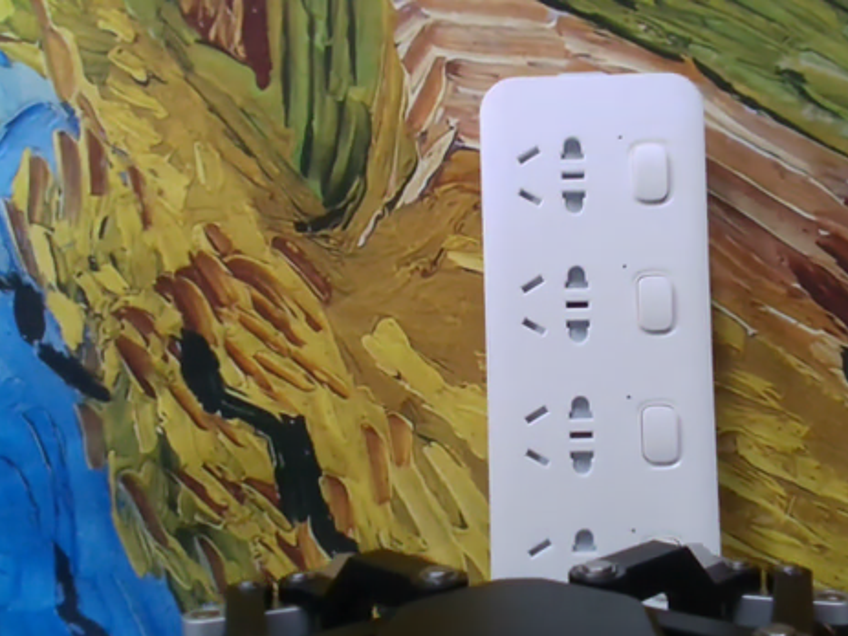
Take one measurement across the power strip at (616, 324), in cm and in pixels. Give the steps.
Real size ~ 7.1 cm
Edges: (488, 328), (710, 322)
Size in pixels = sqrt((710 - 488)**2 + (328 - 322)**2) = 222 px
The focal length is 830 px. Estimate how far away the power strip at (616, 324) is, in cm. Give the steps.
Distance from the camera = focal length * real size / size in pixels = 830 * 7.1 / 222 = 26.5 cm
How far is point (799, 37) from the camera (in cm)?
29.5
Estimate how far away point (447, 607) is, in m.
0.12
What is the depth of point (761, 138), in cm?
29.4
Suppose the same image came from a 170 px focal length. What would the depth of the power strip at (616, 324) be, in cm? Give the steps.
Distance from the camera = focal length * real size / size in pixels = 170 * 7.1 / 222 = 5.4 cm
